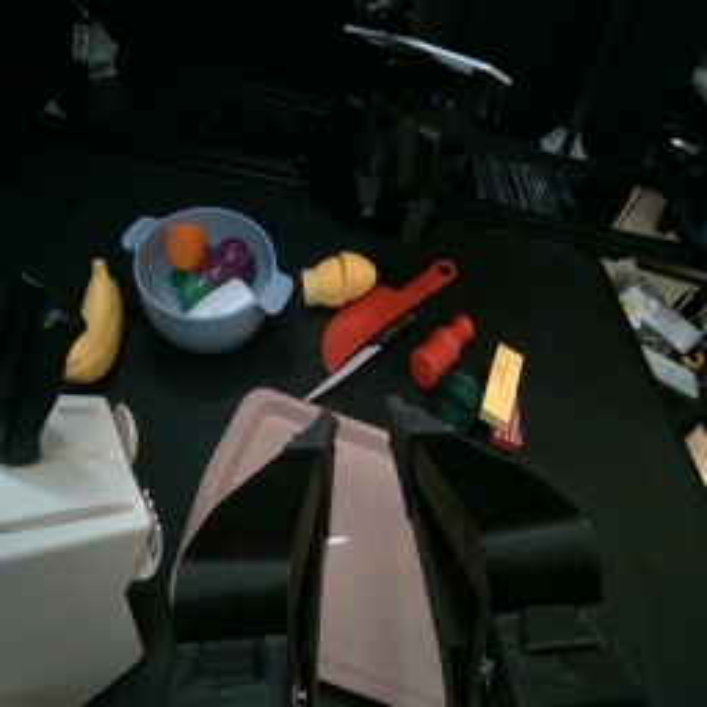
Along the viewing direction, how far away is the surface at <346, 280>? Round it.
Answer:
Around 15 in
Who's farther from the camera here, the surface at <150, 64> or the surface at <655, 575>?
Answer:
The surface at <150, 64>
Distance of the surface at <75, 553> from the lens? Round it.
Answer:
Around 7 in
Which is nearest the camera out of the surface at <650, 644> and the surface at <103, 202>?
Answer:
The surface at <650, 644>
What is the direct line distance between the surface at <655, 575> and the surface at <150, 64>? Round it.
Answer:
Around 27 in
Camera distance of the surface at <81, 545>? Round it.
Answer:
Around 7 in
